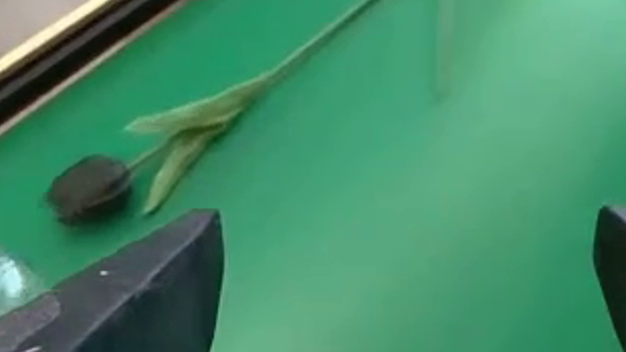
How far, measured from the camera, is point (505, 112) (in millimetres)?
457

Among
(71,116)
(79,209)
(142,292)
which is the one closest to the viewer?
(142,292)

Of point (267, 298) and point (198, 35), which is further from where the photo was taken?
point (198, 35)

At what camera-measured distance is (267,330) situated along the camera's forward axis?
0.375 m

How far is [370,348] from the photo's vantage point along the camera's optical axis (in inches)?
14.70

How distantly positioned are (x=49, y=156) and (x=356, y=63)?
21.5cm

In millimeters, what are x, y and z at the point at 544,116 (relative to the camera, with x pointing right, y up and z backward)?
(166, 43, -457)

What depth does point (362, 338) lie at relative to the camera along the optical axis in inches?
14.79

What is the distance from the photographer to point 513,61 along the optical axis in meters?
0.480

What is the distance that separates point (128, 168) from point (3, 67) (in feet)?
0.401

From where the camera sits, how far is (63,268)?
387 millimetres

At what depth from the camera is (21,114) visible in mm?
433

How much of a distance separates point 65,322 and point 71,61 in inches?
16.33

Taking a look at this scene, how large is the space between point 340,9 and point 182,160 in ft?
0.576

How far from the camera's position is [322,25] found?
48.6cm

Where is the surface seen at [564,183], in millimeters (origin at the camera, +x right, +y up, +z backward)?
(169, -5, -431)

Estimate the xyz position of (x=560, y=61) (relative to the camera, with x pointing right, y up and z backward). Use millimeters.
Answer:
(189, 87, -483)

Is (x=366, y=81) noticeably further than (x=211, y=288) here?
Yes

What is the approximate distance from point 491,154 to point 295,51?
0.513 ft

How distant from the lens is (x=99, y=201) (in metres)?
0.381

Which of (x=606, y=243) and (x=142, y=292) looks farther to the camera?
(x=606, y=243)

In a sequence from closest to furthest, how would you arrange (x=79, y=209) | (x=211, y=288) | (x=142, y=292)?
(x=142, y=292)
(x=211, y=288)
(x=79, y=209)

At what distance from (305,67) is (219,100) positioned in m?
0.077
